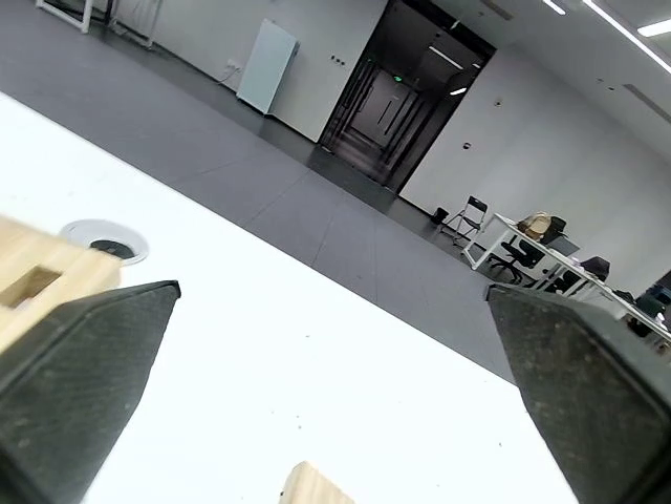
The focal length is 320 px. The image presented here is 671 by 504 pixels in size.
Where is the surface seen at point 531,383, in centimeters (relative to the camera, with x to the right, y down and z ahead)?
(4.7, 2.7, 7.6)

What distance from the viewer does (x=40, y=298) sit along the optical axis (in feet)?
0.551

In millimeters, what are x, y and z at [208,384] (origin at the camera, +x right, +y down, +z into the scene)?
(-80, 73, 205)

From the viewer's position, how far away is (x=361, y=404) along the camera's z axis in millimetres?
262

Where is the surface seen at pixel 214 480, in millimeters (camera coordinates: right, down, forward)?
(-61, 107, 163)

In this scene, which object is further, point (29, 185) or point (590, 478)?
point (29, 185)

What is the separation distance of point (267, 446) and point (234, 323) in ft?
0.330

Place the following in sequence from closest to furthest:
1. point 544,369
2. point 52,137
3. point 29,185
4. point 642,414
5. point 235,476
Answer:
1. point 642,414
2. point 544,369
3. point 235,476
4. point 29,185
5. point 52,137

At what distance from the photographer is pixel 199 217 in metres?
0.361

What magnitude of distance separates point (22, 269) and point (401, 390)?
0.966ft

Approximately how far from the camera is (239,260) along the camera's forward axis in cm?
33.4

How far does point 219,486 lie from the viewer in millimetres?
162

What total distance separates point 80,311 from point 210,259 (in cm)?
26.1

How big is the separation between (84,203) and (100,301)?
11.20 inches

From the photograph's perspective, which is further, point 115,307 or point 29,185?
point 29,185

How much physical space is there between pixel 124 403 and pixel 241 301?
0.717ft

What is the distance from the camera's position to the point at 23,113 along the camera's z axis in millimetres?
339

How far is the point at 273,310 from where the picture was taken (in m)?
0.300

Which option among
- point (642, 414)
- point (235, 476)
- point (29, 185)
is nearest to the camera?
point (642, 414)

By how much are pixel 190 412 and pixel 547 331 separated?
0.613 feet

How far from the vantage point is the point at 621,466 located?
53 mm

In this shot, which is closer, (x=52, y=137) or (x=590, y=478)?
(x=590, y=478)

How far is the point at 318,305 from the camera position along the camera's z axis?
346mm
